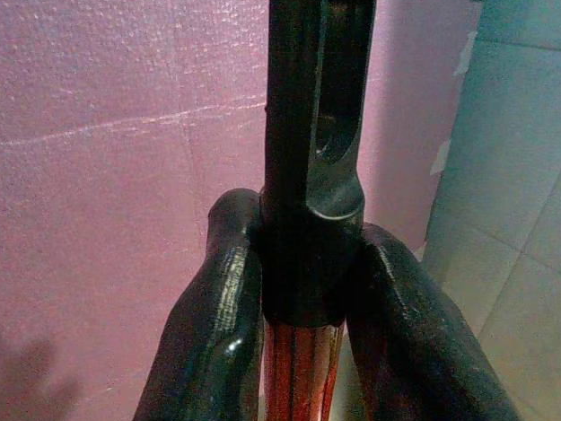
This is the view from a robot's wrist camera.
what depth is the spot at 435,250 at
0.571 meters
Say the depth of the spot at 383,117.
0.293 meters
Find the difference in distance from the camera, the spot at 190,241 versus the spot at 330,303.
0.152 meters
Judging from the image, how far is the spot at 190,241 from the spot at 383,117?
0.179 meters
